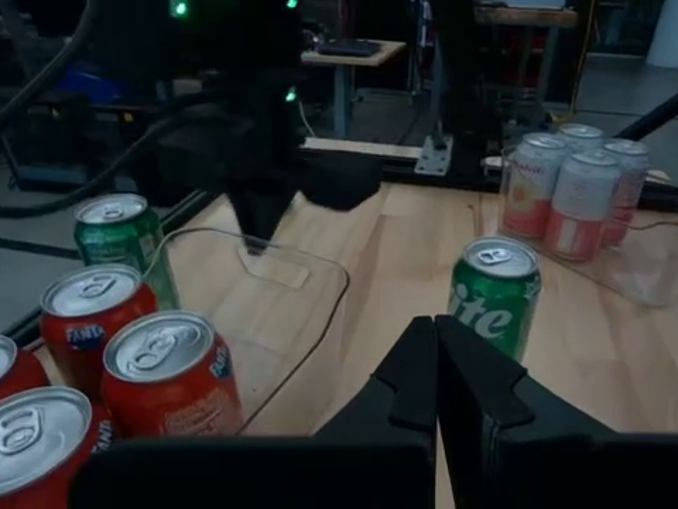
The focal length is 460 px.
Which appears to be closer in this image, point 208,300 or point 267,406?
point 267,406

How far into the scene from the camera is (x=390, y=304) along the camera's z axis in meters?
0.475

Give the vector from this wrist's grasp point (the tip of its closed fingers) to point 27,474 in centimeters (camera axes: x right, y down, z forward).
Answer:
(-14.2, 6.5, 8.1)

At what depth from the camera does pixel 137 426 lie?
234 millimetres

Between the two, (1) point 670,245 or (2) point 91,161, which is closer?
(1) point 670,245

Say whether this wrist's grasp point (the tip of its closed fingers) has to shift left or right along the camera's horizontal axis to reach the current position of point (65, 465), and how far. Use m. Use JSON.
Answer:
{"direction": "left", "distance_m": 0.131}

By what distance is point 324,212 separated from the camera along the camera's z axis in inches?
26.03

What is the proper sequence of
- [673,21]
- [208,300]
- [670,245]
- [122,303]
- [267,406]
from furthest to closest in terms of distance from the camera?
[673,21], [670,245], [208,300], [267,406], [122,303]

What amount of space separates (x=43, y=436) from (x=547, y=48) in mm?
3072

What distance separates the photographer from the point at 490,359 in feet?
0.252

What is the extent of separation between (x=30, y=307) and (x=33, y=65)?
2067 millimetres

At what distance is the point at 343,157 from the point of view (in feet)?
1.089

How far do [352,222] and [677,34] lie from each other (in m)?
5.691

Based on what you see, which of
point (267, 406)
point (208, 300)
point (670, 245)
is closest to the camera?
point (267, 406)

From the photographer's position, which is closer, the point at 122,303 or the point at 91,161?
the point at 122,303

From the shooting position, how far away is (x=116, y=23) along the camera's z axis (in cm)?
24.4

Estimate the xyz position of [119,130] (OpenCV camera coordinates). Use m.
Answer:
(-1.221, -0.692, 2.694)

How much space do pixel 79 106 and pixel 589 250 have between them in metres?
2.948

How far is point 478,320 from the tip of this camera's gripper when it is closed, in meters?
0.227

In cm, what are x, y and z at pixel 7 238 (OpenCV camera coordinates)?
(-165.2, -8.1, 245.8)

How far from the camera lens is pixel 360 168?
12.47 inches

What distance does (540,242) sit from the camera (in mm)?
559

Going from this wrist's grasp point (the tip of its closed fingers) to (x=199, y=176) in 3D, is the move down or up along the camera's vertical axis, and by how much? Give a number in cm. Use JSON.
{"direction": "up", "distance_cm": 6.8}

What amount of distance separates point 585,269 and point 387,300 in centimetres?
24.4

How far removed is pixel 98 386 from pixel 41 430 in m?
0.082

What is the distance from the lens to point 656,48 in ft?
15.117

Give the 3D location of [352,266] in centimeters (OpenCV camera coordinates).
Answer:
(1.7, 1.4, 53.8)
